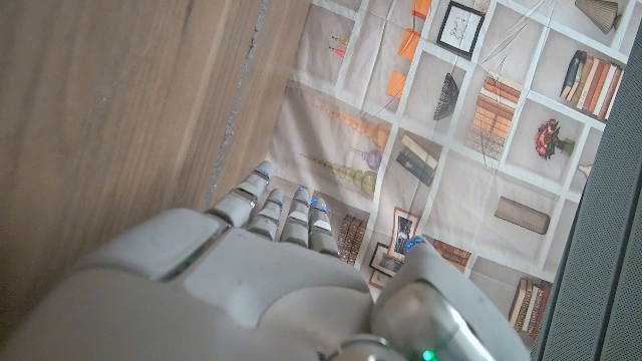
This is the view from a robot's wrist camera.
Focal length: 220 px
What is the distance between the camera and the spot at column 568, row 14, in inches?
22.3 inches
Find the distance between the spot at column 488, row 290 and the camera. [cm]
58.9 centimetres
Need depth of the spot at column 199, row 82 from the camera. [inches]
7.1 inches
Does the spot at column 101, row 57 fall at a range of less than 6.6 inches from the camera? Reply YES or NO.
YES
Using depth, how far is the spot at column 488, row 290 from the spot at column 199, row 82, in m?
0.743 metres
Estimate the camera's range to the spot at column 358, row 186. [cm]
53.7 centimetres
